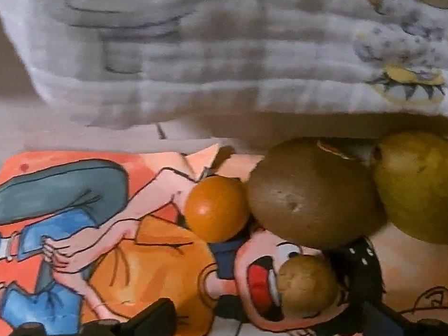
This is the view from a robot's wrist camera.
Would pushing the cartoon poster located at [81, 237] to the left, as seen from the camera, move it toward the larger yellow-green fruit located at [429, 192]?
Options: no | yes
no
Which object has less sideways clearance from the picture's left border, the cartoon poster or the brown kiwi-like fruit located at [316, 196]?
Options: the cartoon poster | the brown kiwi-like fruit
the cartoon poster
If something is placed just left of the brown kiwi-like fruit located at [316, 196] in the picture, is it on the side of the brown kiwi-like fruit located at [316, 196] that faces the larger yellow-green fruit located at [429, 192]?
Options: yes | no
no
